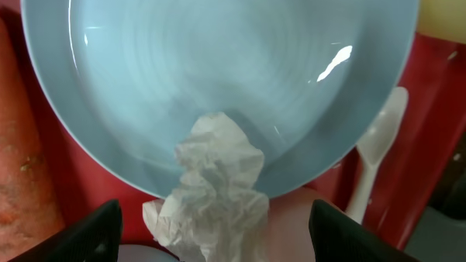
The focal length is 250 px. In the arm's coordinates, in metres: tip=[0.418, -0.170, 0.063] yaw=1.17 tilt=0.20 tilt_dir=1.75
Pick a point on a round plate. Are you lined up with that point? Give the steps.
Round plate: at (281, 53)
Spot straight below the gripper: (203, 160)
Offset right in the picture ≈ 0.047 m
Offset up in the picture ≈ 0.054 m
Picture right, in the arm's axes = (cos(yaw), sin(yaw)) = (cos(1.17), sin(1.17)) = (0.390, 0.921)
Picture up, in the arm's axes = (-sin(yaw), cos(yaw)) = (-0.921, 0.390)
Move = offset right × picture right + offset up × picture up = 0.047 × (0.390, 0.921) + 0.054 × (-0.921, 0.390) = (-0.031, 0.064) m
New position = tip + move = (0.418, -0.170) + (-0.031, 0.064) = (0.387, -0.106) m
Distance to move = √((-0.031)² + 0.064²) = 0.071 m
Lined up (within 0.02 m)? 0.071 ≥ 0.02, so no
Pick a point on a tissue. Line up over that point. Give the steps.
Tissue: at (206, 223)
Spot straight below the gripper: (203, 160)
Offset right in the picture ≈ 0.001 m
Offset up in the picture ≈ -0.035 m
Picture right, in the arm's axes = (cos(yaw), sin(yaw)) = (cos(1.17), sin(1.17)) = (0.390, 0.921)
Picture up, in the arm's axes = (-sin(yaw), cos(yaw)) = (-0.921, 0.390)
Move = offset right × picture right + offset up × picture up = 0.001 × (0.390, 0.921) + (-0.035) × (-0.921, 0.390) = (0.033, -0.013) m
New position = tip + move = (0.418, -0.170) + (0.033, -0.013) = (0.451, -0.183) m
Distance to move = √(0.033² + (-0.013)²) = 0.035 m
Lined up before moving (within 0.02 m)? 0.035 ≥ 0.02, so no
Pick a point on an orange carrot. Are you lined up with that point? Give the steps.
Orange carrot: at (22, 214)
Spot straight below the gripper: (203, 160)
Offset right in the picture ≈ -0.092 m
Offset up in the picture ≈ -0.023 m
Picture right, in the arm's axes = (cos(yaw), sin(yaw)) = (cos(1.17), sin(1.17)) = (0.390, 0.921)
Picture up, in the arm's axes = (-sin(yaw), cos(yaw)) = (-0.921, 0.390)
Move = offset right × picture right + offset up × picture up = -0.092 × (0.390, 0.921) + (-0.023) × (-0.921, 0.390) = (-0.015, -0.094) m
New position = tip + move = (0.418, -0.170) + (-0.015, -0.094) = (0.403, -0.264) m
Distance to move = √((-0.015)² + (-0.094)²) = 0.095 m
Lined up (within 0.02 m)? 0.095 ≥ 0.02, so no
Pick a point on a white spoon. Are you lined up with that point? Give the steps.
White spoon: at (375, 142)
Spot straight below the gripper: (203, 160)
Offset right in the picture ≈ 0.119 m
Offset up in the picture ≈ -0.004 m
Picture right, in the arm's axes = (cos(yaw), sin(yaw)) = (cos(1.17), sin(1.17)) = (0.390, 0.921)
Picture up, in the arm's axes = (-sin(yaw), cos(yaw)) = (-0.921, 0.390)
Move = offset right × picture right + offset up × picture up = 0.119 × (0.390, 0.921) + (-0.004) × (-0.921, 0.390) = (0.050, 0.108) m
New position = tip + move = (0.418, -0.170) + (0.050, 0.108) = (0.468, -0.062) m
Distance to move = √(0.050² + 0.108²) = 0.119 m
Lined up (within 0.02 m)? 0.119 ≥ 0.02, so no
